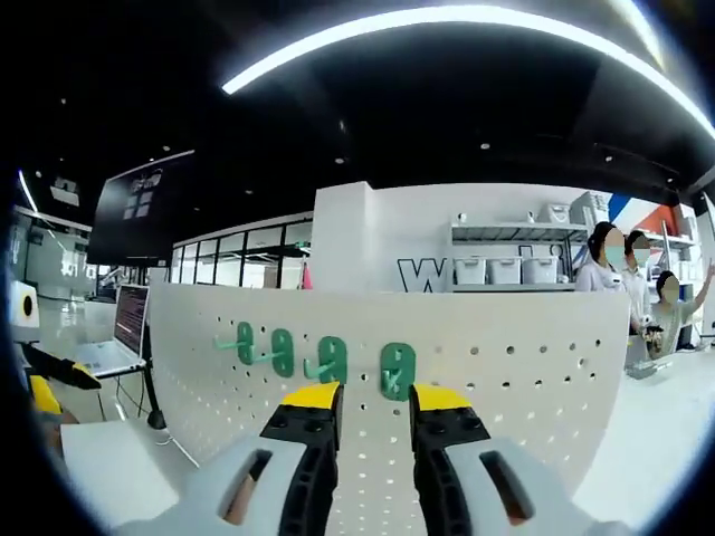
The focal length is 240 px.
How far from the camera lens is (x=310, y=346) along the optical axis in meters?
0.183

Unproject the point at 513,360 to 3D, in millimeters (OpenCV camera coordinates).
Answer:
(97, 58, 133)

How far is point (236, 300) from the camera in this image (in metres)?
0.219

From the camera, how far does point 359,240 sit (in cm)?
271.3

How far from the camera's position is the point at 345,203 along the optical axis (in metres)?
2.848

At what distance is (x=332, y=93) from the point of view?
5.449 feet

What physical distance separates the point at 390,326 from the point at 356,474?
0.481 ft

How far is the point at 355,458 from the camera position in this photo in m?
0.160

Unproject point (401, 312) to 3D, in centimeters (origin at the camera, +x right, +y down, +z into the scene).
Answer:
(2.1, 2.6, 16.2)

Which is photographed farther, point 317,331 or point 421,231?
point 421,231

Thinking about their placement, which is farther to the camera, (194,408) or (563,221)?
(563,221)

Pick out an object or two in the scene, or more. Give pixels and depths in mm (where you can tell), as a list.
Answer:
- board (525,380): 127 mm
- laptop (117,335)

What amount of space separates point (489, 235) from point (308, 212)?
2.793m

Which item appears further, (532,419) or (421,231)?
(421,231)

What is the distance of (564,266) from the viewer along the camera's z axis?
6.854 ft

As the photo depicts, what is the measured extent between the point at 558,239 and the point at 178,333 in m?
3.095

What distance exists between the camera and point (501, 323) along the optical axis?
0.139m

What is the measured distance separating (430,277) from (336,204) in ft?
4.792
